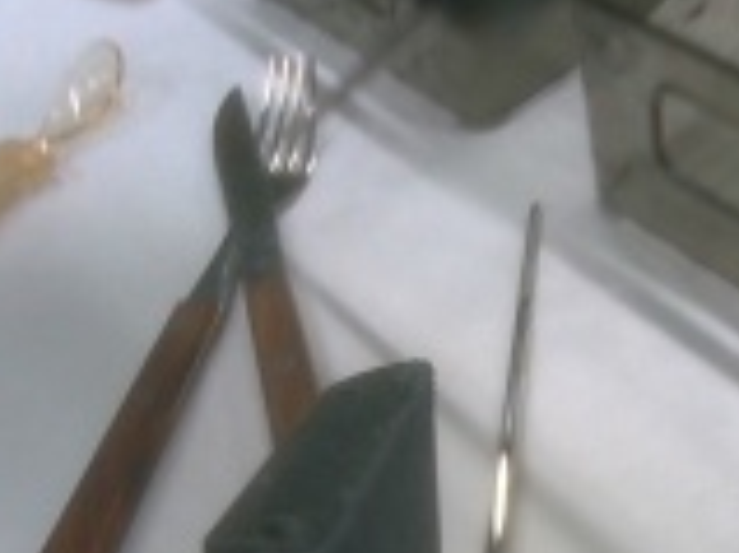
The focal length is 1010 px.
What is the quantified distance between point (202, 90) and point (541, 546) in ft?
0.773

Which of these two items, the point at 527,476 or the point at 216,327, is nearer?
the point at 527,476

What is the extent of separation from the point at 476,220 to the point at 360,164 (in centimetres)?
5.2

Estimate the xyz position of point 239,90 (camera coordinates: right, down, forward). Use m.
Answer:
(-0.044, -0.066, 0.390)

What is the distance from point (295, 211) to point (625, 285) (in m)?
0.115

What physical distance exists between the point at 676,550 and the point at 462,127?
0.177 metres

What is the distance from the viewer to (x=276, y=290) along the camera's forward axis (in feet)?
1.011

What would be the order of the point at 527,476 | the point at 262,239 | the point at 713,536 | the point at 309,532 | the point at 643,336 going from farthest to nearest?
the point at 262,239 → the point at 643,336 → the point at 527,476 → the point at 713,536 → the point at 309,532

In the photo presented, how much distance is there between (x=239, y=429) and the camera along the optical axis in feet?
0.944

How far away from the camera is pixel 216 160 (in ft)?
1.223

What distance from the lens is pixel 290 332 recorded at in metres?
0.295

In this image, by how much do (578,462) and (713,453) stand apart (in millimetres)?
35

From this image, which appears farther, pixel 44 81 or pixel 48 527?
pixel 44 81

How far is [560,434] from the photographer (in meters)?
0.259

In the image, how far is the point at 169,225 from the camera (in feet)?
1.167

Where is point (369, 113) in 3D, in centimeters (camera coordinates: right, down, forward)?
(0.2, -5.7, 37.2)

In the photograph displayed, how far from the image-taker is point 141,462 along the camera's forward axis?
278mm

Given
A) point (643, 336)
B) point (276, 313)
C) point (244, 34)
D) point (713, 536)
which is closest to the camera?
point (713, 536)

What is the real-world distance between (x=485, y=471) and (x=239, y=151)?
15.7 centimetres

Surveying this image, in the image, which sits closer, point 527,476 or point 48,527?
point 527,476

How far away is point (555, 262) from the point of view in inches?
11.85

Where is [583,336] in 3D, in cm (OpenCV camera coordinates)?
(6.0, 1.7, 27.9)

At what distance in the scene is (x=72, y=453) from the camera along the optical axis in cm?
29.8
